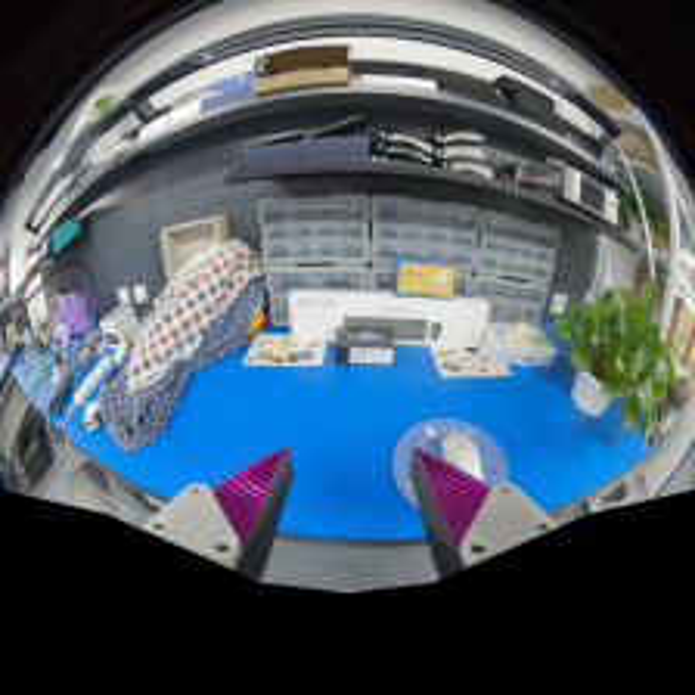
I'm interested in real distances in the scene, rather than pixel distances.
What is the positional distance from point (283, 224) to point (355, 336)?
34.4 centimetres

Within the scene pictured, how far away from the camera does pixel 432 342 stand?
0.716 m

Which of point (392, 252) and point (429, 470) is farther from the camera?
point (392, 252)

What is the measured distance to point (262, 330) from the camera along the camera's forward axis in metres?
0.795

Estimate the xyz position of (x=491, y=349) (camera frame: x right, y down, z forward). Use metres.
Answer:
(0.380, 0.006, 0.650)

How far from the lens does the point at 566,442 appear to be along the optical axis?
41.0 centimetres

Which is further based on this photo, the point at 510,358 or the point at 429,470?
the point at 510,358

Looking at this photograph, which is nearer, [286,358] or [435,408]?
[435,408]

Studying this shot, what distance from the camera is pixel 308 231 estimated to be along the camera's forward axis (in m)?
0.648

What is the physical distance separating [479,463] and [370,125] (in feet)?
2.847

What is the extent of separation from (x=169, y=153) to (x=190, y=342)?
2.485ft

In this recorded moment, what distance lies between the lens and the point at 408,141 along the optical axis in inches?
18.36

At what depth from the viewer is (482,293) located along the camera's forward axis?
2.274 feet

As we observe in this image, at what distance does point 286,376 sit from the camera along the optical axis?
618 mm

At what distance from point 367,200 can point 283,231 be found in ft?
0.752

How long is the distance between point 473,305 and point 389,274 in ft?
0.774

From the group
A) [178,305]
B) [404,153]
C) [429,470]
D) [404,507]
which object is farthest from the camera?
[178,305]

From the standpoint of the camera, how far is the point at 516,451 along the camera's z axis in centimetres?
41.7

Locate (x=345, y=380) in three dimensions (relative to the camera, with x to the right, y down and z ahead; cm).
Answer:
(-0.5, 7.5, 60.8)

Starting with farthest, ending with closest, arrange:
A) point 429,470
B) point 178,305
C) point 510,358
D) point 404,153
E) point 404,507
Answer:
1. point 510,358
2. point 178,305
3. point 404,153
4. point 404,507
5. point 429,470

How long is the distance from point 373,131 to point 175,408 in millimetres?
891

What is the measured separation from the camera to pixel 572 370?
61.3 cm

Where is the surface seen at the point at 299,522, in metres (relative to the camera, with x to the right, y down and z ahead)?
(-0.071, 0.257, 0.331)
